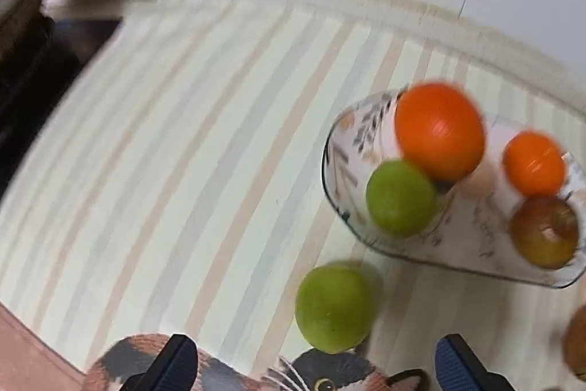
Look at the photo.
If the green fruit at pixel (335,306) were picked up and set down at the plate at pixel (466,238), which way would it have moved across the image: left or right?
right
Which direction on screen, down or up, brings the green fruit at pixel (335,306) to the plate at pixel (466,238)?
up
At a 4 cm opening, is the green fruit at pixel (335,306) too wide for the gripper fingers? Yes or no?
yes
